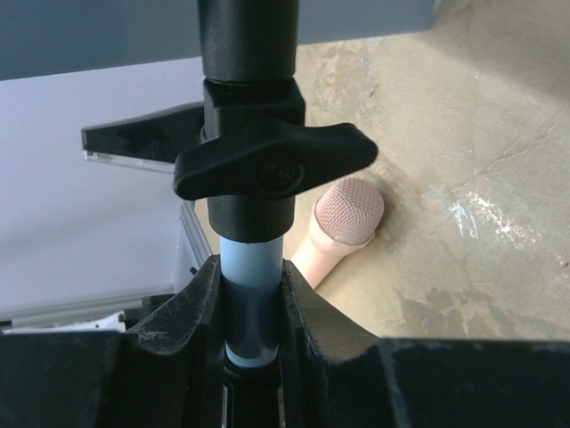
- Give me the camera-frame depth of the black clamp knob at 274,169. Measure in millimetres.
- I'd estimate 84mm.
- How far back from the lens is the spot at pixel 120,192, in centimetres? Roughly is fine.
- 73cm, roughly.
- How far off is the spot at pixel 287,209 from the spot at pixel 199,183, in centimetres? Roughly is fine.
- It's about 3cm.
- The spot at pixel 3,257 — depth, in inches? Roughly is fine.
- 28in from the camera.
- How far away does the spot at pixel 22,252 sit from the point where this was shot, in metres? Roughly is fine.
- 0.72m or so.
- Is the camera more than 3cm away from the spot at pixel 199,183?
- Yes.
